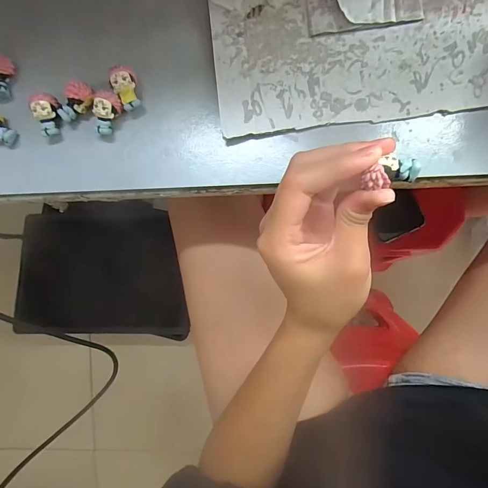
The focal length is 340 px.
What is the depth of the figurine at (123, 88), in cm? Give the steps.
Edge pixels: (114, 67), (137, 107)
Real span ≈ 3.4 cm
Span in the image = sqrt((137 - 114)^2 + (107 - 67)^2) = 46 px
Distance = focal length * real span / span in the image = 340 * 3.4 / 46 = 25.1 cm
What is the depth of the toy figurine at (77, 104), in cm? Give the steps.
Edge pixels: (71, 80), (71, 122)
Real span ≈ 3.0 cm
Span in the image = 122 - 80 = 42 px
Distance = focal length * real span / span in the image = 340 * 3.0 / 42 = 24.3 cm
